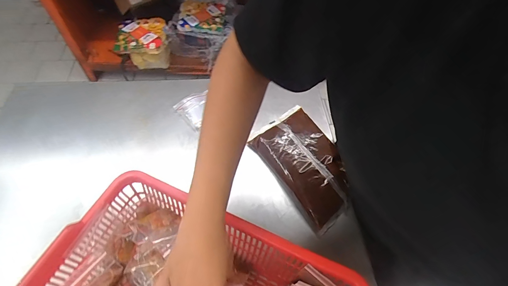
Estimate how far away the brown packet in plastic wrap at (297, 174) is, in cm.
53.5
